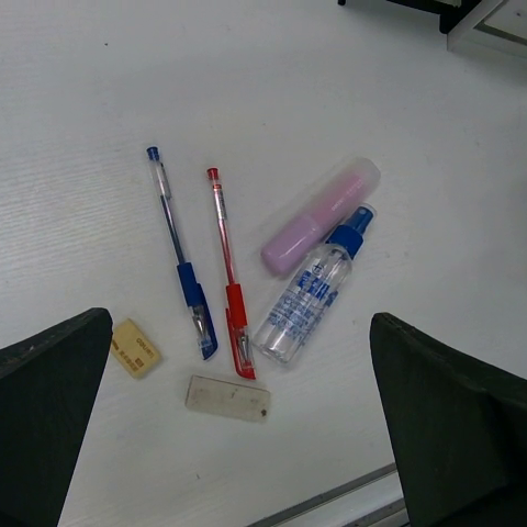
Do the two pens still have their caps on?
Yes, both the blue pen and the red pen are capped.
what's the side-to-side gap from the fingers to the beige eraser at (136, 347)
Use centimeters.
Left by 6.7 cm
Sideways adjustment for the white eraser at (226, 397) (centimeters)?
Left by 1.2 cm
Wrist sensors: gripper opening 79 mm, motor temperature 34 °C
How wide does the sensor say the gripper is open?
The sensor says the gripper is open 79 mm.
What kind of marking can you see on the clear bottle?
It has blue printed lettering on its side.
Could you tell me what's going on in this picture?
A few small items lie on a pale tabletop: a blue pen, a red pen, two eraser-like blocks, a clear spray bottle with a blue top and a pink tube with a translucent cap. The dark fingers of a gripper reach in from the lower left and right.
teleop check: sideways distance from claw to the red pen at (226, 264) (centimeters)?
Left by 1.4 cm
